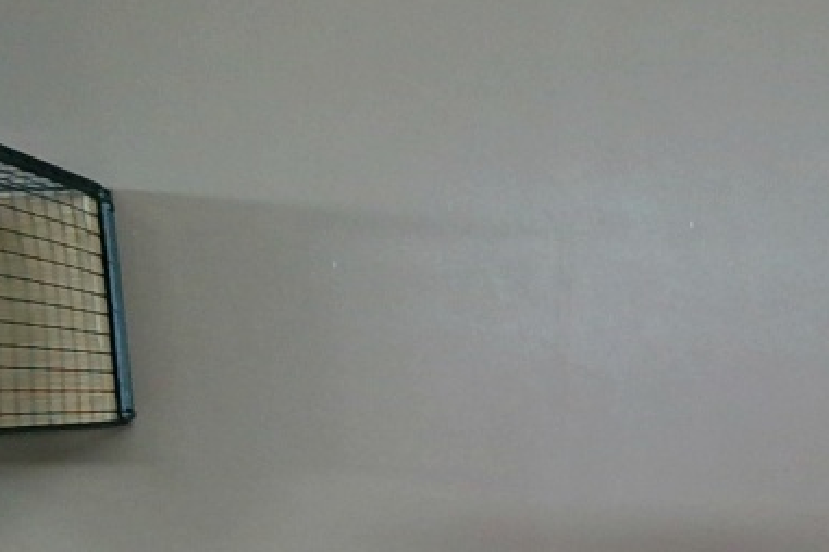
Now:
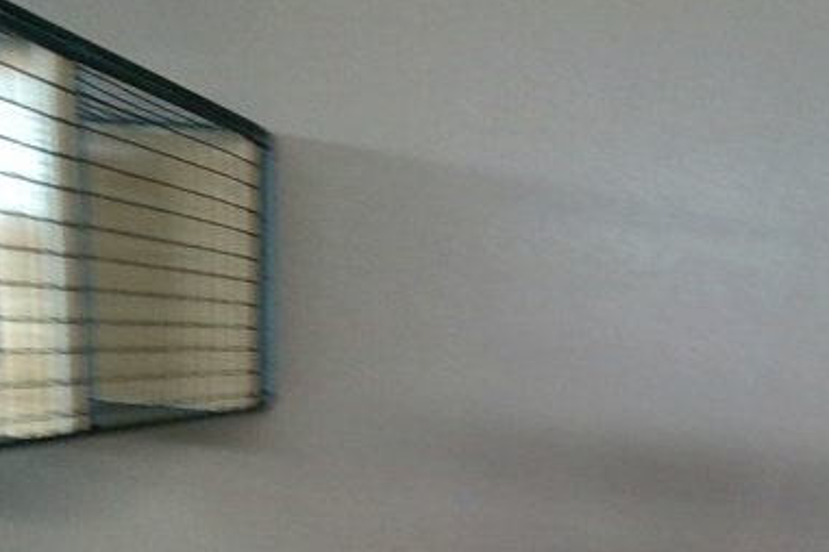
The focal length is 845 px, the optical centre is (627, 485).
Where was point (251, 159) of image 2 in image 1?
[90, 210]
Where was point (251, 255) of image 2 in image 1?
[100, 292]
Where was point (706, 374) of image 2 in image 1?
[498, 347]
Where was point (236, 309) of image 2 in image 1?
[91, 338]
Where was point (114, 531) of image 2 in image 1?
[0, 548]
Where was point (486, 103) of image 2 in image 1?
[287, 144]
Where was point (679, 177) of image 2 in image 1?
[454, 188]
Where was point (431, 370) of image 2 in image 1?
[268, 371]
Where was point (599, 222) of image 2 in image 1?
[393, 232]
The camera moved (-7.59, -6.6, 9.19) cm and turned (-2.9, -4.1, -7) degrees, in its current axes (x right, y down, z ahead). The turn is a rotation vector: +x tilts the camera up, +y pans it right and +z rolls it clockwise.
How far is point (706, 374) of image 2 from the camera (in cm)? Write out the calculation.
Same point in image 1: (498, 347)
Lens distortion: small
Corrected for the turn = (498, 347) rotated by (2.9, 4.1, 7) degrees = (579, 293)
Disparity in x = 579 - 706 = -127 px
Pixels from centre = 579 - 627 = -48 px
Depth = (focal length × move right - pixels from centre × move ahead) / disparity = (845 × (-7.59) - (-48) × 9.19) / (-127) = (-6413.55 - (-441.12)) / (-127) = -5972.43 / (-127) = 47.0 cm
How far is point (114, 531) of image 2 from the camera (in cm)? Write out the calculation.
Same point in image 1: (0, 548)
Lens distortion: too large to triangulate
Estimated depth ≈ 52.1 cm
